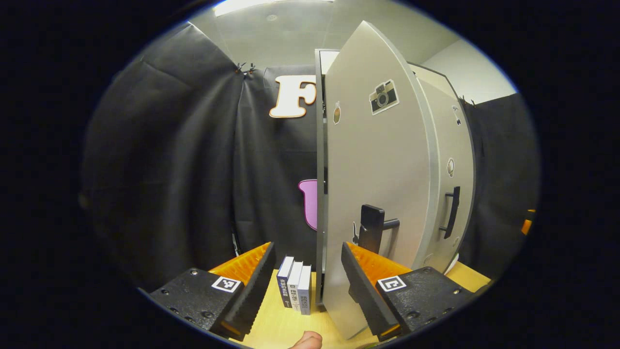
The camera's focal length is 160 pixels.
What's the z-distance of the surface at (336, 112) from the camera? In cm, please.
around 28.6 cm
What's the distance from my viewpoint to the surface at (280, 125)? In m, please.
around 0.686 m
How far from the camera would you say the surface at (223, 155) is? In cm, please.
around 58.3 cm
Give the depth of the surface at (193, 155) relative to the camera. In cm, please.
around 41.7 cm
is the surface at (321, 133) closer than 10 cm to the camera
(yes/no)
no
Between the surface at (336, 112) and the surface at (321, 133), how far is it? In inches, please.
around 2.5 in
